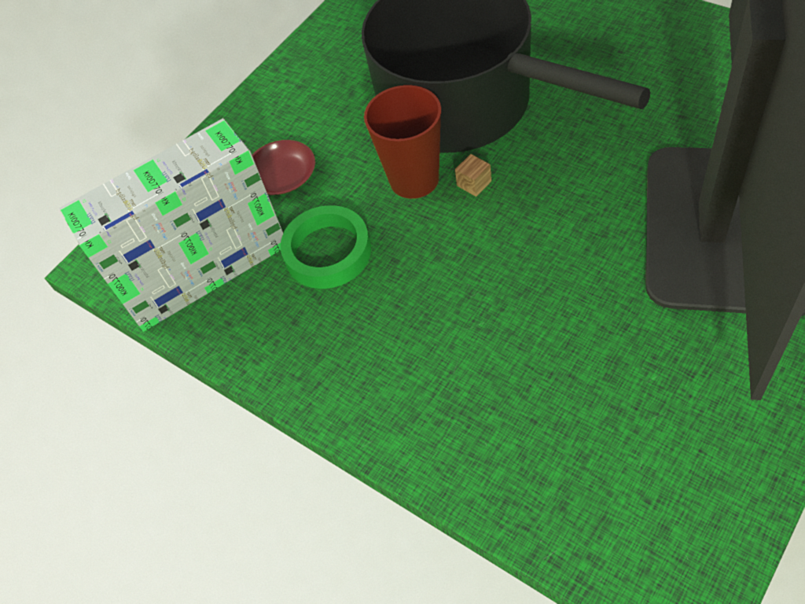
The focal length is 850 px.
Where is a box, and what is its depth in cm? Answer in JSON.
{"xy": [178, 224], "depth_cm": 87.6}
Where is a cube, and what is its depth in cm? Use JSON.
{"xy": [473, 174], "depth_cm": 98.1}
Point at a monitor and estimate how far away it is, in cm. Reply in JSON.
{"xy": [749, 171], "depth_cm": 80.4}
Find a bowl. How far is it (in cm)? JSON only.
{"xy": [284, 165], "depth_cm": 106.3}
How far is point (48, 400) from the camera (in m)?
1.852
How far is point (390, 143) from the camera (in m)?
0.920
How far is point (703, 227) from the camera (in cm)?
89.4
